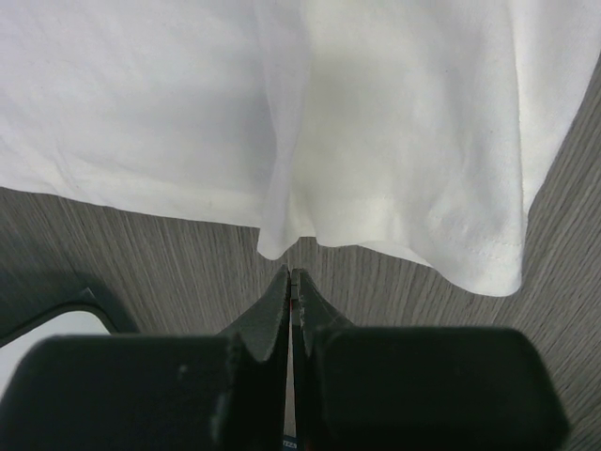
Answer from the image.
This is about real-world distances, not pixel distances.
distance from the point at x=326, y=116 to the point at x=180, y=156 is roughly 3.0 inches
The point at x=506, y=18 and the point at x=194, y=289 are 8.6 inches apart.
From where the picture was taken, the point at x=506, y=18 is about 4.2 inches away.
The point at x=452, y=132 and the point at x=236, y=286 are 6.1 inches apart.
Of the point at x=326, y=116 and the point at x=236, y=286, the more distant from the viewpoint is the point at x=236, y=286.
Weighing the point at x=180, y=156 against the point at x=194, y=289 for camera distance, the nearer is the point at x=180, y=156.
Looking at the point at x=452, y=132 and the point at x=100, y=266, the camera sits closer to the point at x=452, y=132.
